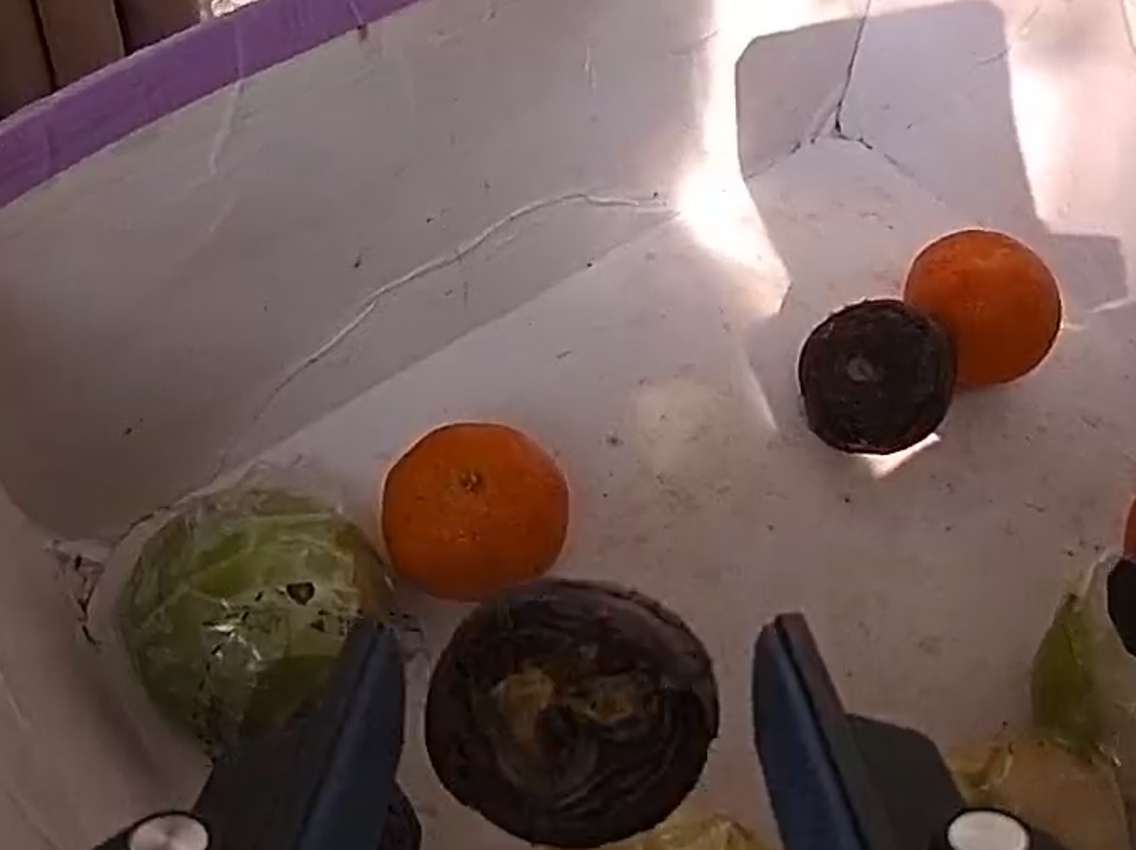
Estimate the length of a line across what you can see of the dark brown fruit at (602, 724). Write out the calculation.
Actual size ≈ 3.3 cm
Edges: (436, 666), (705, 760)
Apparent size = sqrt((705 - 436)^2 + (760 - 666)^2) = 285 px
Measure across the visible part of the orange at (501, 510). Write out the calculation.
Actual size ≈ 4.1 cm
Edges: (382, 510), (568, 510)
Apparent size = 568 - 382 = 186 px
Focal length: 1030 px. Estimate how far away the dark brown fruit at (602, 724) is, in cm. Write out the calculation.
Depth = focal length * actual size / apparent size = 1030 * 3.3 / 285 = 11.9 cm
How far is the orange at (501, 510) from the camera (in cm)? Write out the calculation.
Depth = focal length * actual size / apparent size = 1030 * 4.1 / 186 = 22.7 cm
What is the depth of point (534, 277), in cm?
29.1
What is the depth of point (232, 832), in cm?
7.8
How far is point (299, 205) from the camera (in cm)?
22.0
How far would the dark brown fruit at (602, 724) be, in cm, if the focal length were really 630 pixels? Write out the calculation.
Depth = focal length * actual size / apparent size = 630 * 3.3 / 285 = 7.3 cm
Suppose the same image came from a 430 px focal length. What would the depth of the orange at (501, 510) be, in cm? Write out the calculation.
Depth = focal length * actual size / apparent size = 430 * 4.1 / 186 = 9.5 cm
